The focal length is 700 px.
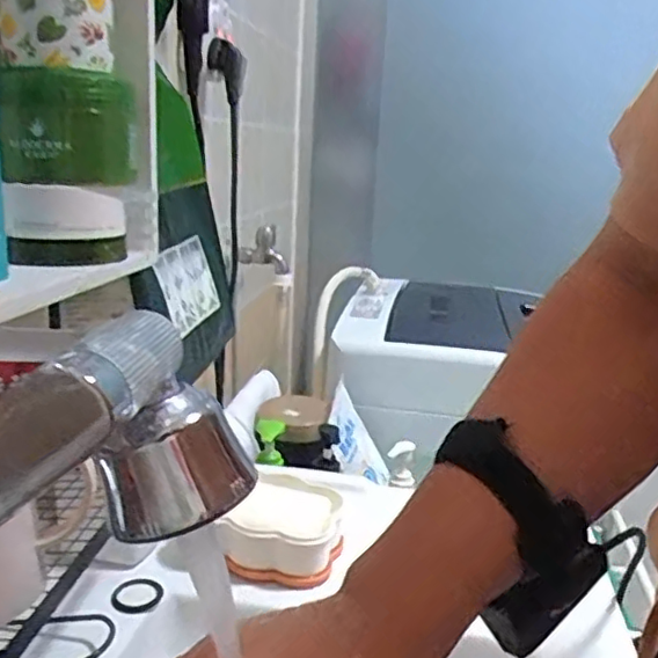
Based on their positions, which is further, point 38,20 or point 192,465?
point 38,20

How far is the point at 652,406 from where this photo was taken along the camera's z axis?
341mm

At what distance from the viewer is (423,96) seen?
5.983 feet

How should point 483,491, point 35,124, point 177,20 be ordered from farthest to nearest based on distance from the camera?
point 177,20 → point 35,124 → point 483,491

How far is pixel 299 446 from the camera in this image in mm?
842

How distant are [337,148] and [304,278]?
0.33m

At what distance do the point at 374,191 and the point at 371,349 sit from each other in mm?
864

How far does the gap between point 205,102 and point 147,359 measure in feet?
2.69

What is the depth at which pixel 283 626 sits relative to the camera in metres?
0.28

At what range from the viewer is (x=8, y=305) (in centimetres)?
36.9

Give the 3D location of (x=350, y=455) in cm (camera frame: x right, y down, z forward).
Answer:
(2.5, 14.6, 80.4)

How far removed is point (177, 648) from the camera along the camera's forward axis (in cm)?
50.6

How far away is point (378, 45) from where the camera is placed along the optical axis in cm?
171.9

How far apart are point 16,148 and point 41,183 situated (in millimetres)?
26

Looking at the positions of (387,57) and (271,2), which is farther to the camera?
(387,57)

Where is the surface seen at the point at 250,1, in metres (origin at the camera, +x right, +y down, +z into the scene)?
(-0.150, -0.629, 1.364)

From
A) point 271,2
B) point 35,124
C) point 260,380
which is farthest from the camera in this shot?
point 271,2

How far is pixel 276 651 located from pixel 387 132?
5.382 ft

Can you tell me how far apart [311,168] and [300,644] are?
1535 millimetres

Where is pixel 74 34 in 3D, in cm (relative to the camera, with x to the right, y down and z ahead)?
(-16.5, -19.1, 45.9)

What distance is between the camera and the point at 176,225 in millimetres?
705

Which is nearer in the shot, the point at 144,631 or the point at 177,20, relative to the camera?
the point at 144,631

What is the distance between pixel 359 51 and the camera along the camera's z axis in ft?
5.64
